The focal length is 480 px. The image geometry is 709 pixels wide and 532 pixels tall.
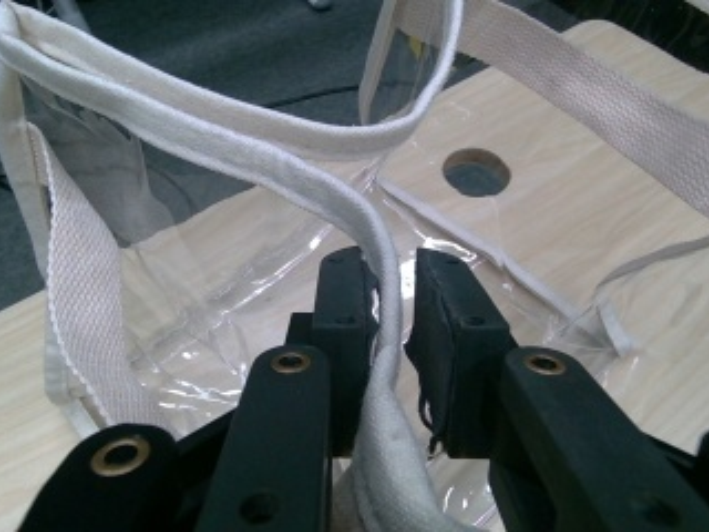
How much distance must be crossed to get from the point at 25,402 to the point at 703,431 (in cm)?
37.4

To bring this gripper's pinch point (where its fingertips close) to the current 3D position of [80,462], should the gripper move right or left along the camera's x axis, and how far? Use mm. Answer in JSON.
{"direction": "left", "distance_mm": 41}

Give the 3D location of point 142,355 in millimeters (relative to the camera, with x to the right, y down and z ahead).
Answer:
(-128, 54, 288)

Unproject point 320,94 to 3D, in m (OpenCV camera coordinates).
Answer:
(-0.100, -0.498, 1.392)

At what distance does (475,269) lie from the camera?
0.32 metres

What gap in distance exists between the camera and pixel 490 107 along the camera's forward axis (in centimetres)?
40.2

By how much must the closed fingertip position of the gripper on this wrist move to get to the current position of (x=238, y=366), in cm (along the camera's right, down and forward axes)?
(-7.7, 5.2, 16.9)

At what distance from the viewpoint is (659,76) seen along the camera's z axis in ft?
1.39

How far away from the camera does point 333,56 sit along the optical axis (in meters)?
1.49

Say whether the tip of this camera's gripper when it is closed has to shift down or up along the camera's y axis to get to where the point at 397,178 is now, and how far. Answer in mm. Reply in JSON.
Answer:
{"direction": "up", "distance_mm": 73}

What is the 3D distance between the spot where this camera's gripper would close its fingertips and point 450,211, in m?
0.24

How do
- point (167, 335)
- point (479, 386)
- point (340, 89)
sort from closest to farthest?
point (479, 386), point (167, 335), point (340, 89)

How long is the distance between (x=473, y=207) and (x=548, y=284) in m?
0.08

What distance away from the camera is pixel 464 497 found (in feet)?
0.82

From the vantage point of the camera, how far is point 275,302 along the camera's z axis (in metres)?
0.30

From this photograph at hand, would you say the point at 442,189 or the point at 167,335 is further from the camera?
the point at 442,189

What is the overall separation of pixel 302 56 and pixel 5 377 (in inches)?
55.34

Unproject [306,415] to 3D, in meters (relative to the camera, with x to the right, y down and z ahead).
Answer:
(-0.006, 0.019, 0.061)

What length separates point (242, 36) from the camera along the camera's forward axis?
1.54m

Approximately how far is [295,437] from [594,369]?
26.9 cm

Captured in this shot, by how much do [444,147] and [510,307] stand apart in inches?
5.61

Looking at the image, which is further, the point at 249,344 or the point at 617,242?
the point at 617,242

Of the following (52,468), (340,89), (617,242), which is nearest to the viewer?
(52,468)

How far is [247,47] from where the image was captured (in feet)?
4.95

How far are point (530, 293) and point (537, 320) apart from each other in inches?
0.73

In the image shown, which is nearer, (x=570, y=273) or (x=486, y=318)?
(x=486, y=318)

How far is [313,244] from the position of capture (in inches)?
12.73
